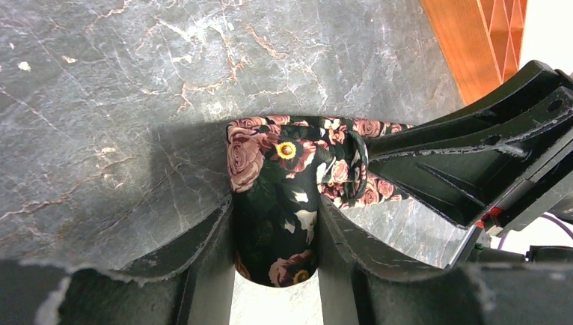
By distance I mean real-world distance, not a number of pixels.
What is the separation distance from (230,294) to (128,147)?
6.9 centimetres

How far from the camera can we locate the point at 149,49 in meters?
0.132

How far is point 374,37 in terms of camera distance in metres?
0.265

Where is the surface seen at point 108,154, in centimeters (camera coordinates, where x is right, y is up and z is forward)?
(-6.8, 0.3, 12.2)

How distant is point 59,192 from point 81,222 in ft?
0.044

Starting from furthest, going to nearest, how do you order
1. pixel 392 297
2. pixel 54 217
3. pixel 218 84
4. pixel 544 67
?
pixel 544 67 → pixel 218 84 → pixel 54 217 → pixel 392 297

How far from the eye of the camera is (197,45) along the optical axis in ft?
0.485

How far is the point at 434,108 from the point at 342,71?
187 mm

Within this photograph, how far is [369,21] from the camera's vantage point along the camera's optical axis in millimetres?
259

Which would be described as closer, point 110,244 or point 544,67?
point 110,244

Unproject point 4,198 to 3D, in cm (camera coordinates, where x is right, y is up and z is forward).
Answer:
(-9.0, -1.1, 10.0)

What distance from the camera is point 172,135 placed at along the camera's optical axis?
141 mm

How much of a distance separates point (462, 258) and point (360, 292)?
1.538 ft

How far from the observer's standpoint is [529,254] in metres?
0.425

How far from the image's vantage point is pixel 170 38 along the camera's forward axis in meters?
0.138

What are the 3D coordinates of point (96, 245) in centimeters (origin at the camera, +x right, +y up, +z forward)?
(-7.2, -3.1, 12.0)

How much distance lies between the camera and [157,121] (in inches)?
5.34

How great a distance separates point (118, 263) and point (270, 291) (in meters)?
0.091

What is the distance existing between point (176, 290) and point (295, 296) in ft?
0.531

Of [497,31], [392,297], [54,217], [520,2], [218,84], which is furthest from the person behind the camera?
[520,2]

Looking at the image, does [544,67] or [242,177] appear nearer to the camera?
[242,177]

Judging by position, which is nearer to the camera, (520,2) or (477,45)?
(477,45)

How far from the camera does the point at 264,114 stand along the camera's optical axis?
0.179 metres
